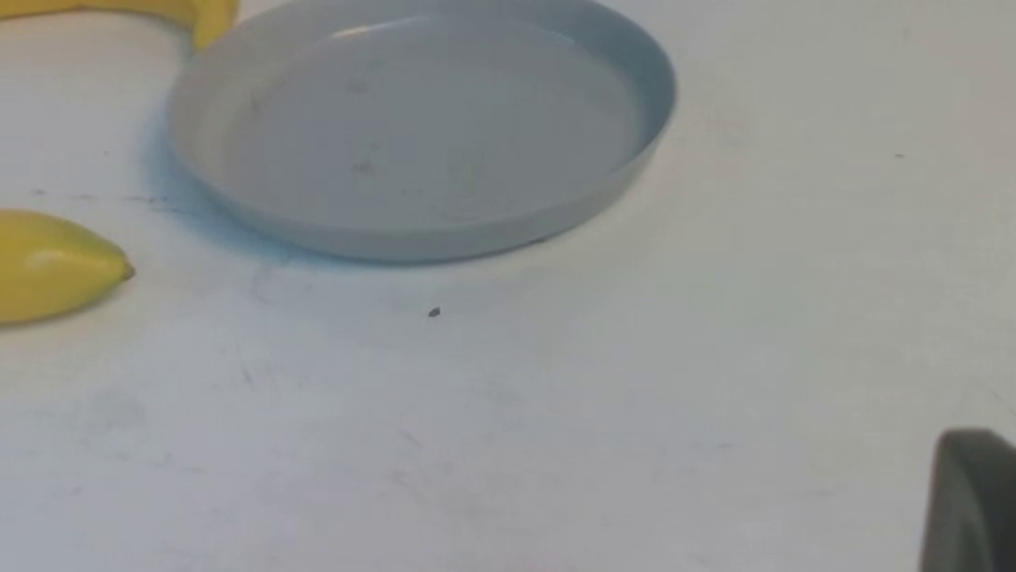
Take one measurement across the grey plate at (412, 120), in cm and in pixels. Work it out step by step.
Actual span ≈ 19.0 cm
Opposite edges: (170, 119), (666, 119)
Span in the image = 666 - 170 = 496 px
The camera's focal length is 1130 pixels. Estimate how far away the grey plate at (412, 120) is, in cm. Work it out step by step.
Depth = focal length · actual span / span in the image = 1130 · 19.0 / 496 = 43.3 cm
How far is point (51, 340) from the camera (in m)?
0.359
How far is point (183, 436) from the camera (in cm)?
32.9
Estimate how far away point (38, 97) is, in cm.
47.1
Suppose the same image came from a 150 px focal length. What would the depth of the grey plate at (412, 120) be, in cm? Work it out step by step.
Depth = focal length · actual span / span in the image = 150 · 19.0 / 496 = 5.7 cm
